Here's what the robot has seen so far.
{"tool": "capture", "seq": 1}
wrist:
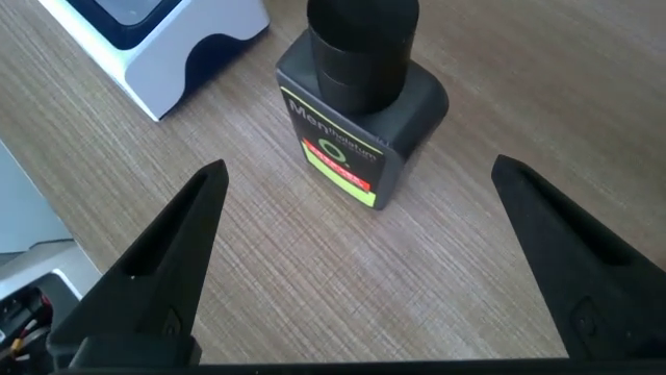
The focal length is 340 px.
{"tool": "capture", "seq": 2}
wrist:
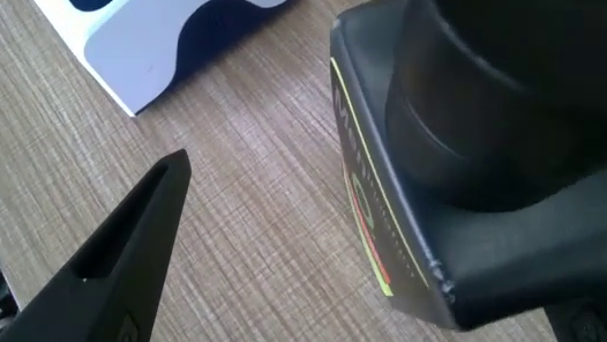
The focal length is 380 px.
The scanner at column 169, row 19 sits 16 centimetres from the camera.
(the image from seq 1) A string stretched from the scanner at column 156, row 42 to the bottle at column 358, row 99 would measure 15 centimetres.
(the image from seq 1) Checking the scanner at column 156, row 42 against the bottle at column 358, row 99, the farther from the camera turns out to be the scanner.
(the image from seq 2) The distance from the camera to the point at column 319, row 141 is 17 centimetres.
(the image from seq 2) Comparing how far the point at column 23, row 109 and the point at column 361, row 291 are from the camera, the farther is the point at column 23, row 109.
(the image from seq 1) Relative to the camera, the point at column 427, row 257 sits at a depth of 21 centimetres.
